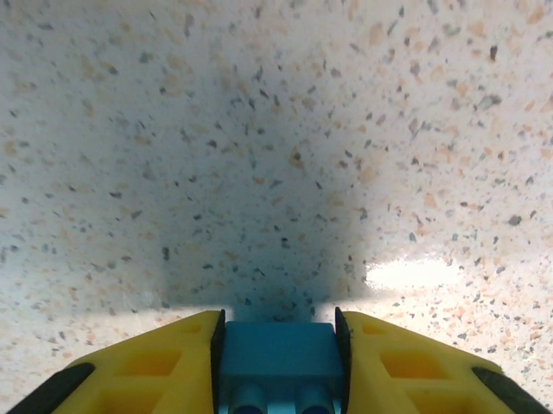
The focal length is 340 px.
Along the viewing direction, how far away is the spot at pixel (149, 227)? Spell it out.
ninety-seven millimetres
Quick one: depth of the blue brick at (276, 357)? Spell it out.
eighty millimetres
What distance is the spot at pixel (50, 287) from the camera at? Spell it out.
one hundred two millimetres
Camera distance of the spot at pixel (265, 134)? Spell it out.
ninety millimetres
